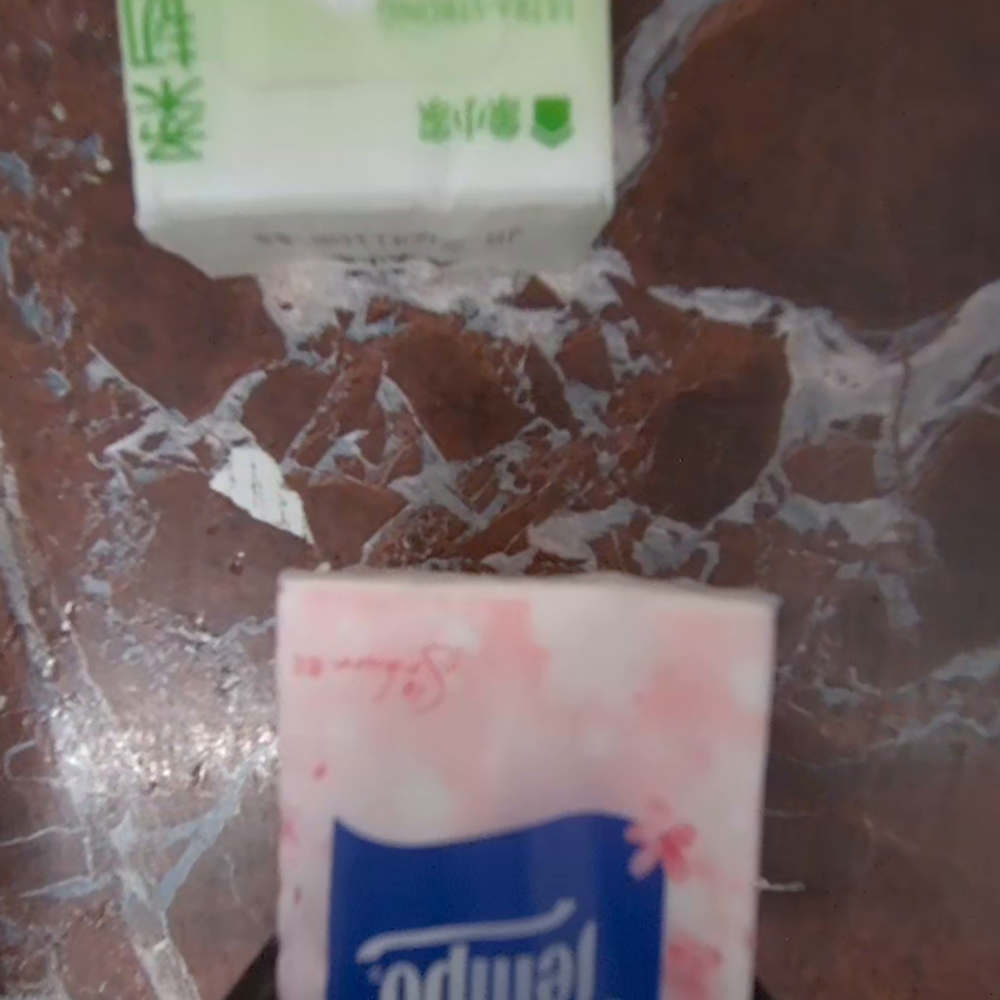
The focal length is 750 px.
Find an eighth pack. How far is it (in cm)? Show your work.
Position in the image: (523, 716)
Opposite edges: (279, 884), (757, 885)
Size in pixels = √((757 − 279)² + (885 − 884)²) = 478 px
Real size ≈ 4.3 cm
Distance = focal length × real size / size in pixels = 750 × 4.3 / 478 = 6.7 cm
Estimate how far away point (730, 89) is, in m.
0.107
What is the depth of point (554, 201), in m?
0.082
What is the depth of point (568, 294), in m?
0.111
